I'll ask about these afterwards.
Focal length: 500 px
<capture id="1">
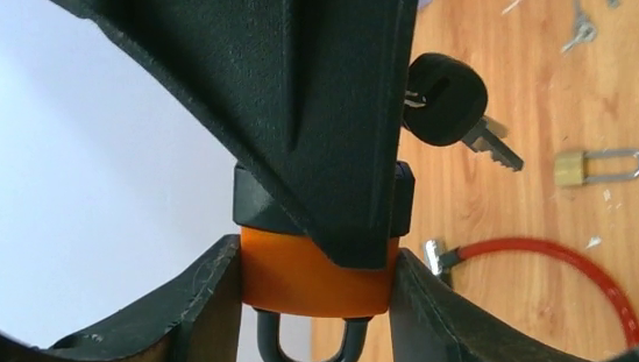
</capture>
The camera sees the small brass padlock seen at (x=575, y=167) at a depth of 43.4 cm.
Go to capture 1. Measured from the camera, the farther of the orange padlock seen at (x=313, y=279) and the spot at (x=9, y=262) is the spot at (x=9, y=262).
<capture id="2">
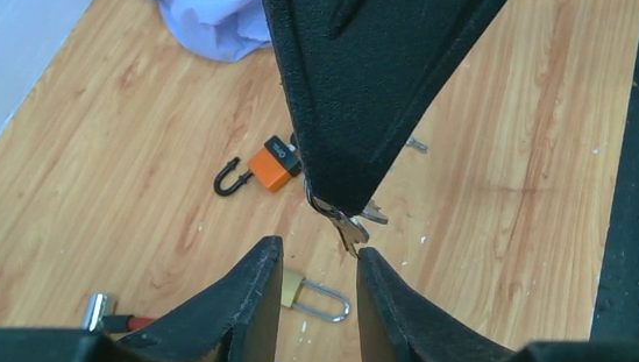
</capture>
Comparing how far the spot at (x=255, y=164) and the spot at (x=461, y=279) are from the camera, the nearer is the spot at (x=461, y=279).
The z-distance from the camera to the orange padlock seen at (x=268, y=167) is 48.7 cm.
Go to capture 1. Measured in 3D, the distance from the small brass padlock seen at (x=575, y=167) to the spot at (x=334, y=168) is 39.0 cm.
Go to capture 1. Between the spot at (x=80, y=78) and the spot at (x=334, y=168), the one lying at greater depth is the spot at (x=80, y=78).
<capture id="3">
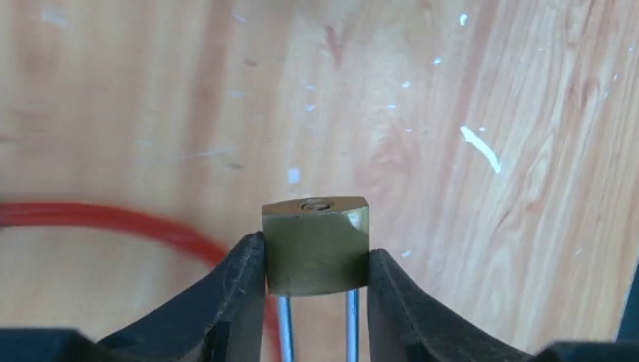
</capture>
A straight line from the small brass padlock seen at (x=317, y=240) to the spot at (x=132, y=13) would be 19.2 cm long.
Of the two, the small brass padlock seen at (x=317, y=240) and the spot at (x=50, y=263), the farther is the spot at (x=50, y=263).
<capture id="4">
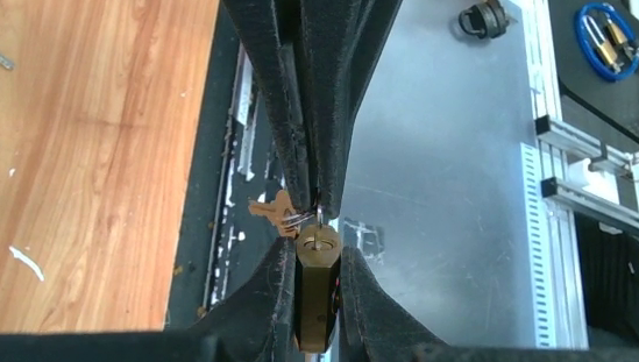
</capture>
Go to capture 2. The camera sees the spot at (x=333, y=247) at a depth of 45.0 cm.
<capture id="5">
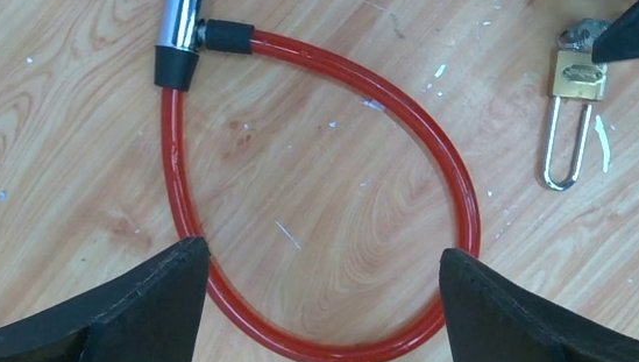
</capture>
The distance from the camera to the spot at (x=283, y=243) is 30.4 cm.
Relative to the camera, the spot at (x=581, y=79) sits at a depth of 28.7 cm.
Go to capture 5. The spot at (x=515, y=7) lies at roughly 29.3 cm from the camera.
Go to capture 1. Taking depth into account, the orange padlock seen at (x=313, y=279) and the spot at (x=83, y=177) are 62.3 cm apart.
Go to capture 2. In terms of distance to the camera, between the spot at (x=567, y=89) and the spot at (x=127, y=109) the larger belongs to the spot at (x=127, y=109).
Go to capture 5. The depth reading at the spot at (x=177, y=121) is 28.7 cm.
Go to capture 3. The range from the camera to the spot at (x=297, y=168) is 28.0 cm.
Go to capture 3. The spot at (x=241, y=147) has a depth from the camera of 27.7 cm.
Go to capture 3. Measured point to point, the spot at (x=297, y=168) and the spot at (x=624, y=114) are 18.9 cm apart.
